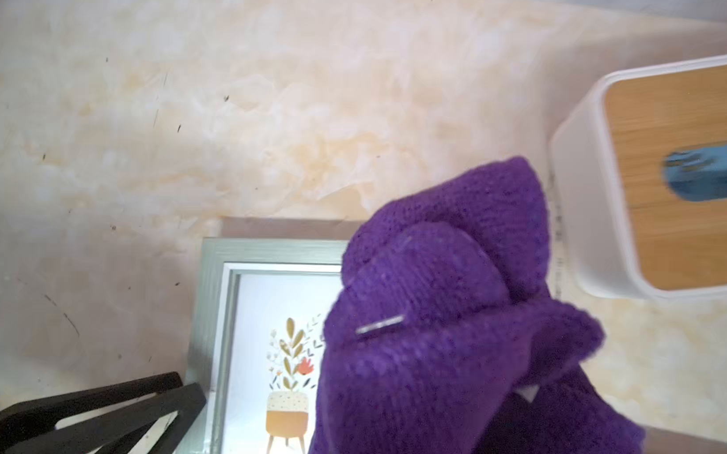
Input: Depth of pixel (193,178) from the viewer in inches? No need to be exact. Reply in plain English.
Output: It's about 10 inches away.
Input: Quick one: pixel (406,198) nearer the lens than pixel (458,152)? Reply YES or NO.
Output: YES
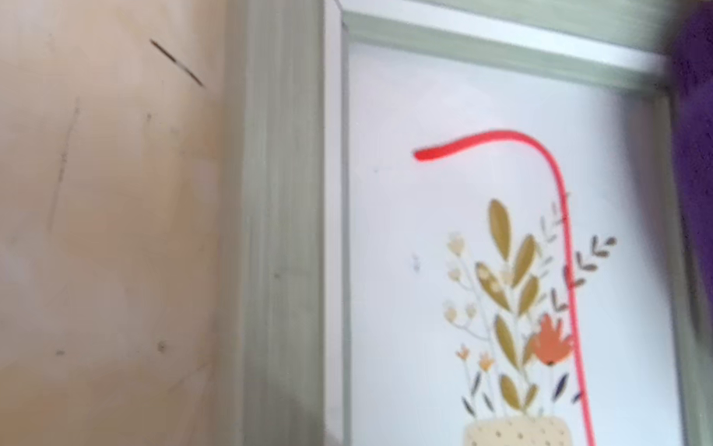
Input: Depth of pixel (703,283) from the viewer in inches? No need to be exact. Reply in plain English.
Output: It's about 6 inches away.
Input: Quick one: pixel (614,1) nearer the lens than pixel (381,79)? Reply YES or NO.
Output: NO
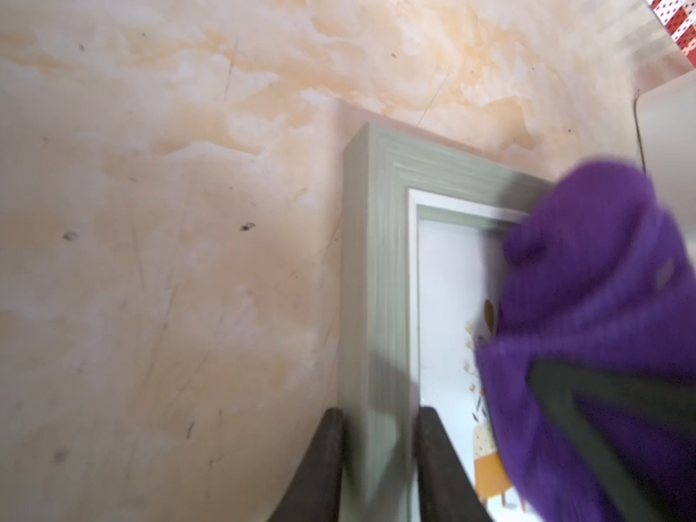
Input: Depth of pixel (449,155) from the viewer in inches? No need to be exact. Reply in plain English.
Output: It's about 4 inches away.
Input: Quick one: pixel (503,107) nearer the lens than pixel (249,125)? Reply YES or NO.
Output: NO
